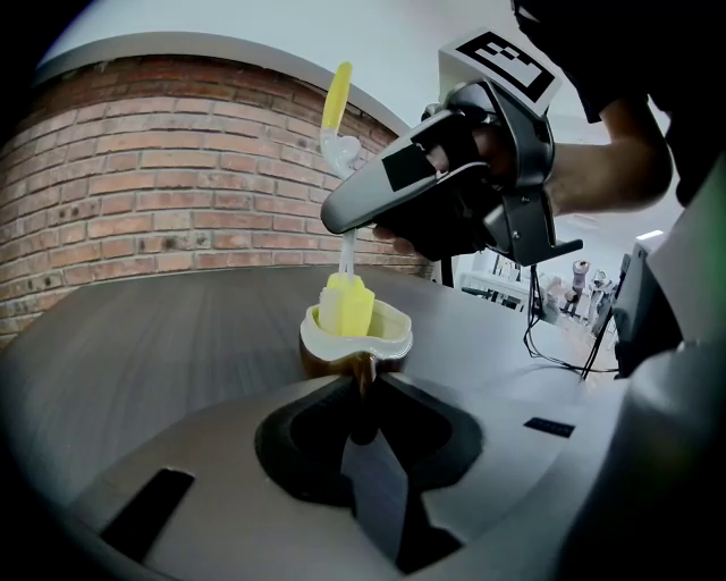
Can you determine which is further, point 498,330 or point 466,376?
point 498,330

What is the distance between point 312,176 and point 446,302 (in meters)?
0.610

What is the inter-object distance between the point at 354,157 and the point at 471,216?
0.089m

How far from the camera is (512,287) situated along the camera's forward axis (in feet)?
3.285

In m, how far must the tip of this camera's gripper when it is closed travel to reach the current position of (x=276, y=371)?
0.109

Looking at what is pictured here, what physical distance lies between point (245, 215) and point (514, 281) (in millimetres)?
1834

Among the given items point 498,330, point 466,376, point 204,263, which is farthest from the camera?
point 204,263

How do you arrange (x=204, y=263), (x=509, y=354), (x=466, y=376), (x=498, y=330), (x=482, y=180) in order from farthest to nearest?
(x=204, y=263), (x=498, y=330), (x=509, y=354), (x=466, y=376), (x=482, y=180)

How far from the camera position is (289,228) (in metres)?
0.546

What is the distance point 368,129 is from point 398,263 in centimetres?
72.8

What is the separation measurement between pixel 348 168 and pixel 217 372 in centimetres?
21.1

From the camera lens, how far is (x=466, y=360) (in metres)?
0.206

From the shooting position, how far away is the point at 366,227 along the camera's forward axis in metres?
0.774

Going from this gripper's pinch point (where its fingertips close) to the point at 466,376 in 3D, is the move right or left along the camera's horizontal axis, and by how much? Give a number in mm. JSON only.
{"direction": "right", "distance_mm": 118}

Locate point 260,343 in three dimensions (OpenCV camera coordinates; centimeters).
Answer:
(-12.6, 6.7, 18.5)

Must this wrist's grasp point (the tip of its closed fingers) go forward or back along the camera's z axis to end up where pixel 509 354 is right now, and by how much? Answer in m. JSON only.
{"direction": "forward", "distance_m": 0.112}

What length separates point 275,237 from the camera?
521 mm

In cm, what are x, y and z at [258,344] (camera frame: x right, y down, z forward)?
(-12.8, 6.7, 18.3)

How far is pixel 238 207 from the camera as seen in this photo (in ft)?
1.360

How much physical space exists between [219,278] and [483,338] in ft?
2.013

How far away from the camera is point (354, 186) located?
0.289 ft

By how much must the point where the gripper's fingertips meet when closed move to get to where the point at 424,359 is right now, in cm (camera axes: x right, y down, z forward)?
(7.1, 3.7, 9.4)

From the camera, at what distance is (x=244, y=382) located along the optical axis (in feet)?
0.418

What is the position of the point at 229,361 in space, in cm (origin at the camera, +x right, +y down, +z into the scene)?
(-14.1, 7.7, 14.5)

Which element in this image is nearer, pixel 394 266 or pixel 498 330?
pixel 498 330

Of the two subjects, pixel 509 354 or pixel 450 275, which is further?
pixel 450 275

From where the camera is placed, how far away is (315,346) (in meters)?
0.119
